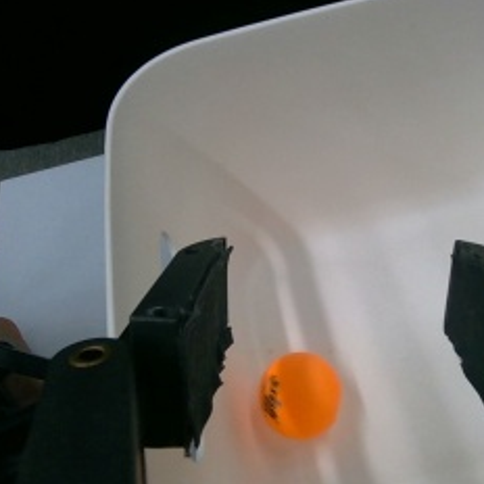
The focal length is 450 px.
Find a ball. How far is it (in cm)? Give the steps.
Position in the image: (301, 395)
Opposite edges: (300, 353), (300, 439)
Size in pixels = 439 - 353 = 86 px
True size ≈ 4.0 cm
Distance from the camera = focal length · true size / size in pixels = 450 · 4.0 / 86 = 20.9 cm
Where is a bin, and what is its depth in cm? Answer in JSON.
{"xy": [434, 122], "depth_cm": 23.5}
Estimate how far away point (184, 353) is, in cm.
7.1
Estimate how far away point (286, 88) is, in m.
0.194
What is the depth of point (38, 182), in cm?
33.0
